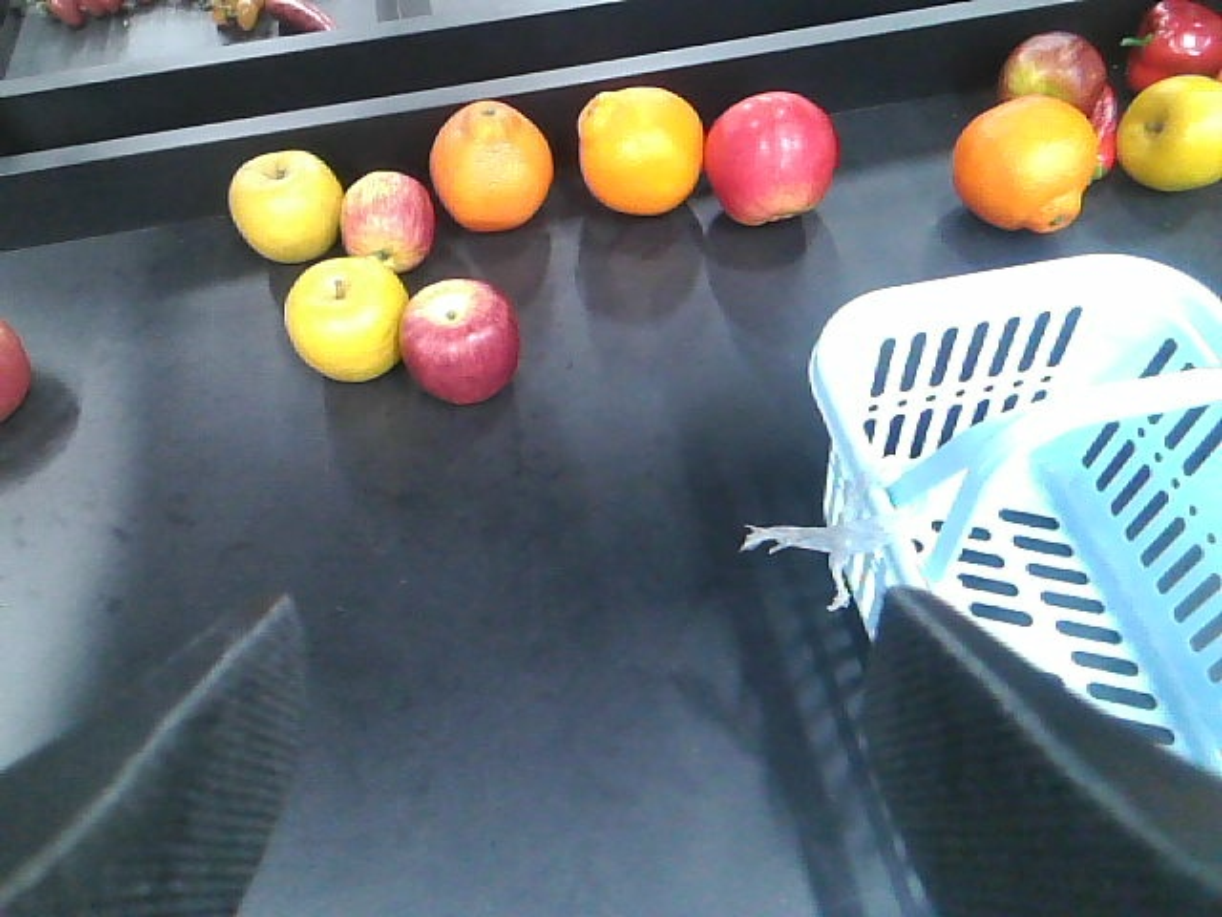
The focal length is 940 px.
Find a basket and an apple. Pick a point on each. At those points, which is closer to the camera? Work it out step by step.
Basket: at (1024, 415), depth ~ 31.2 cm
Apple: at (461, 342), depth ~ 58.4 cm
Depths: 31.2 < 58.4
Closer: basket
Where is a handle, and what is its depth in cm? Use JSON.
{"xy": [974, 453], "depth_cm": 32.6}
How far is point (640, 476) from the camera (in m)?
0.587
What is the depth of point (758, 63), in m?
0.750
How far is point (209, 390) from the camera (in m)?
0.652
